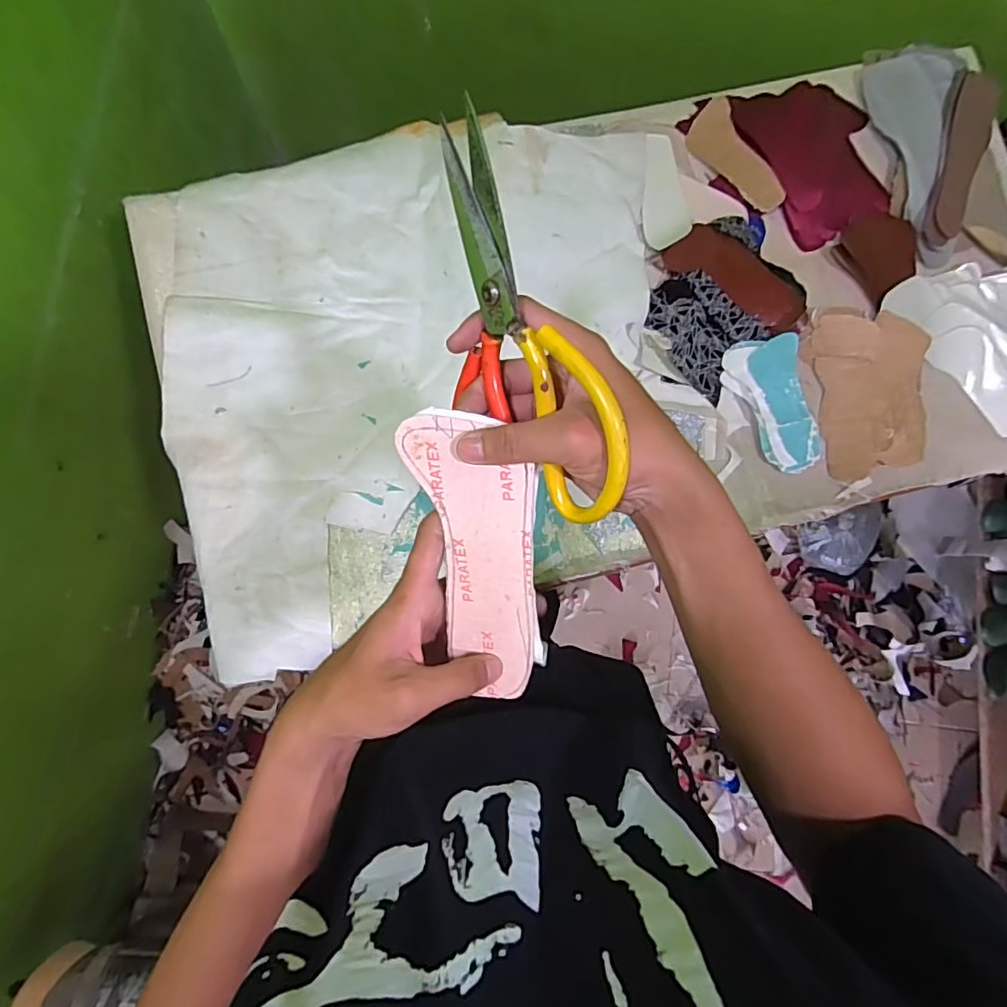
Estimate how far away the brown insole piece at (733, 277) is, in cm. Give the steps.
Edges: (672, 244), (802, 319)
Real size ≈ 19.8 cm
Apparent size = sqrt((802 - 672)^2 + (319 - 244)^2) = 150 px
Focal length ≈ 550 px
Distance = focal length * real size / apparent size = 550 * 19.8 / 150 = 72.6 cm
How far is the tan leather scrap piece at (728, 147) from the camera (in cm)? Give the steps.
Edges: (699, 110), (765, 213)
Real size ≈ 16.6 cm
Apparent size = sqrt((765 - 699)^2 + (213 - 110)^2) = 122 px
Distance = focal length * real size / apparent size = 550 * 16.6 / 122 = 74.8 cm
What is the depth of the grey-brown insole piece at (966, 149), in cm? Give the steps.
Edges: (973, 70), (942, 246)
Real size ≈ 24.1 cm
Apparent size = sqrt((973 - 942)^2 + (246 - 70)^2) = 179 px
Distance = focal length * real size / apparent size = 550 * 24.1 / 179 = 74.1 cm
